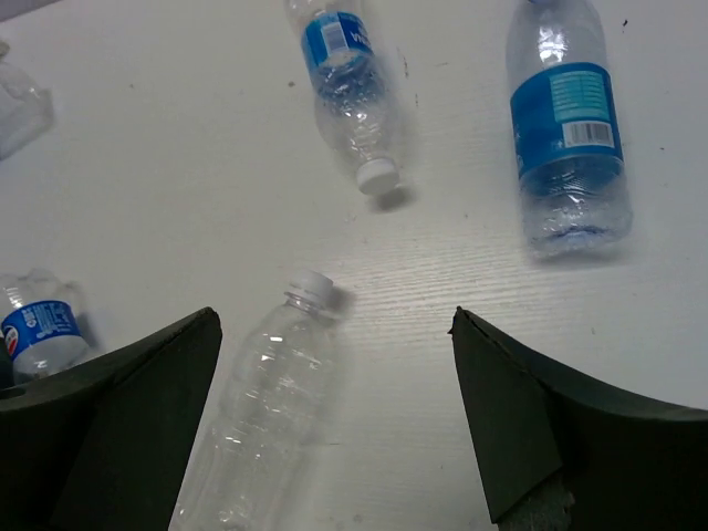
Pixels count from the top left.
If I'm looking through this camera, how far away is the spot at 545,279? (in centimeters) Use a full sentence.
The distance between the lens and the spot at 545,279 is 30.3 cm.

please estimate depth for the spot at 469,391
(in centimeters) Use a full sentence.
The camera is separated from the spot at 469,391 by 13.0 cm.

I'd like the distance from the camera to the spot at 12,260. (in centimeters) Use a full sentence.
From where the picture was taken, the spot at 12,260 is about 48.6 cm away.

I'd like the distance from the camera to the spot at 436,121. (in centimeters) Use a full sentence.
From where the picture was taken, the spot at 436,121 is about 35.8 cm away.

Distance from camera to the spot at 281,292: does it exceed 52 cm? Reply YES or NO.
NO

